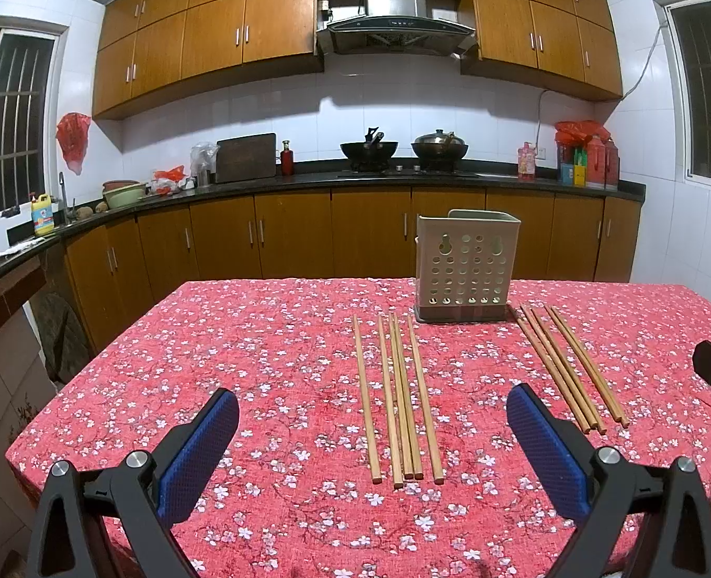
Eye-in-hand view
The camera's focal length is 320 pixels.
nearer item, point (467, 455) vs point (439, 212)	Point (467, 455)
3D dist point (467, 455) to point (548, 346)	21.0 centimeters
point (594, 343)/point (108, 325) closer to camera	Point (594, 343)
